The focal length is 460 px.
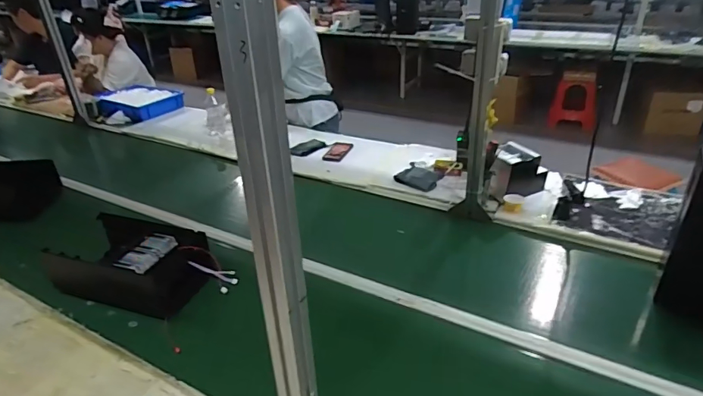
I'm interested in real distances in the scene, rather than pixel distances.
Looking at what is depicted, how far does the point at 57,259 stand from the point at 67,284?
70 millimetres

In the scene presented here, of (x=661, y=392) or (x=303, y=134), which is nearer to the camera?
(x=661, y=392)

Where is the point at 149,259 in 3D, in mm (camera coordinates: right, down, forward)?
(-487, 147, 1106)

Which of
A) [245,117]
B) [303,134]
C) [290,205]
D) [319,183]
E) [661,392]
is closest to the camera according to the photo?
[245,117]

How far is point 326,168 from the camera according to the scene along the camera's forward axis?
66.79 inches

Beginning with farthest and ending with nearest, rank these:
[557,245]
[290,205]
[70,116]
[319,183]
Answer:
[70,116]
[319,183]
[557,245]
[290,205]

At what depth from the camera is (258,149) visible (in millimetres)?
452

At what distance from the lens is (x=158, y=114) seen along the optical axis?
2357mm

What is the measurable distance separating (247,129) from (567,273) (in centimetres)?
112.8

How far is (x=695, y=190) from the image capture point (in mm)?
952

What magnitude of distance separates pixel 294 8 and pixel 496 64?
1.046m

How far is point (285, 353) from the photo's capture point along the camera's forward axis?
58.6 cm

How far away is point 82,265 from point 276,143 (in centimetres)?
88.0

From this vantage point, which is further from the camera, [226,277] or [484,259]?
[484,259]

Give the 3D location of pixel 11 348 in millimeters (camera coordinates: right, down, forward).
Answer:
(-767, 339, 1035)

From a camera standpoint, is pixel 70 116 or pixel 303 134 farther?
pixel 70 116

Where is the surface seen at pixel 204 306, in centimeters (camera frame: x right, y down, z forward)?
(-35.3, 26.2, 110.5)

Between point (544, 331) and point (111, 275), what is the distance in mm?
1149

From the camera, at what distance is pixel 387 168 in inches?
66.09

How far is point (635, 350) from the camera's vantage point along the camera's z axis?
1.182 metres

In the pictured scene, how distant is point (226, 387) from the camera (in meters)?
0.979

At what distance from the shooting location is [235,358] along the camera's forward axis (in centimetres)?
101.4

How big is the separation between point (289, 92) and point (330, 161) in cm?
45.6
